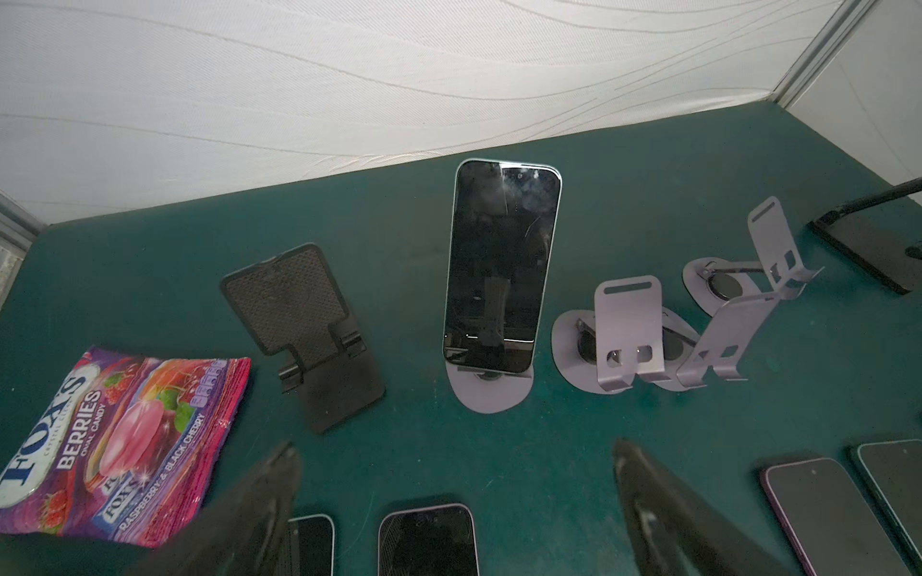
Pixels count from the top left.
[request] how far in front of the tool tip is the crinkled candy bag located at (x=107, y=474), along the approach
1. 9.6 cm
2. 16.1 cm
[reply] 1.
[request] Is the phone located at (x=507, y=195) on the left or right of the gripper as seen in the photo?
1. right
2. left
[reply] 1.
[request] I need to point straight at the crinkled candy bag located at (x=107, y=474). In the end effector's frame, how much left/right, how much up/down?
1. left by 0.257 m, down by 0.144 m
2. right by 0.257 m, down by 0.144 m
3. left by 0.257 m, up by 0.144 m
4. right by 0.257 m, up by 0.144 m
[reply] 1.
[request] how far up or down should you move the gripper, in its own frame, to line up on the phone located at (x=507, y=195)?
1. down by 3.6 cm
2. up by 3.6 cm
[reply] 2.
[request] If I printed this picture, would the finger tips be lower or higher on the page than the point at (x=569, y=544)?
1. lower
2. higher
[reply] 2.
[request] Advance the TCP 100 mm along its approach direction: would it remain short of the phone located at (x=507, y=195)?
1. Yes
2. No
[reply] 1.
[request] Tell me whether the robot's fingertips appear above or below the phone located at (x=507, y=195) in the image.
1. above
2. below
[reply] 2.
